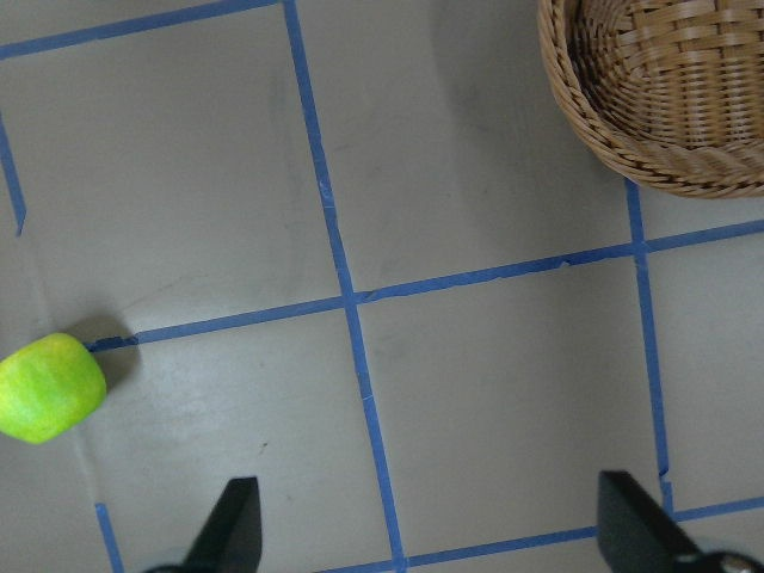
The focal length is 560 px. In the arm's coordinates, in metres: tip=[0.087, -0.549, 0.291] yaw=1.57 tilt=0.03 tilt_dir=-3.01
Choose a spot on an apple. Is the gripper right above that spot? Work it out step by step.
Apple: pixel (51, 381)
Where the gripper would land: (401, 326)
Error right in the image ≈ -0.254 m
Error up in the image ≈ -0.024 m
Image right, in the arm's axes = (cos(yaw), sin(yaw)) = (cos(1.57), sin(1.57)) = (0.001, 1.000)
Image up, in the arm's axes = (-sin(yaw), cos(yaw)) = (-1.000, 0.001)
Move = error right × image right + error up × image up = -0.254 × (0.001, 1.000) + (-0.024) × (-1.000, 0.001) = (0.024, -0.254) m
New position = tip + move = (0.087, -0.549) + (0.024, -0.254) = (0.111, -0.803) m
Length of the move = √(0.024² + (-0.254)²) = 0.255 m
Lined up (within 0.02 m)? 0.255 ≥ 0.02, so no
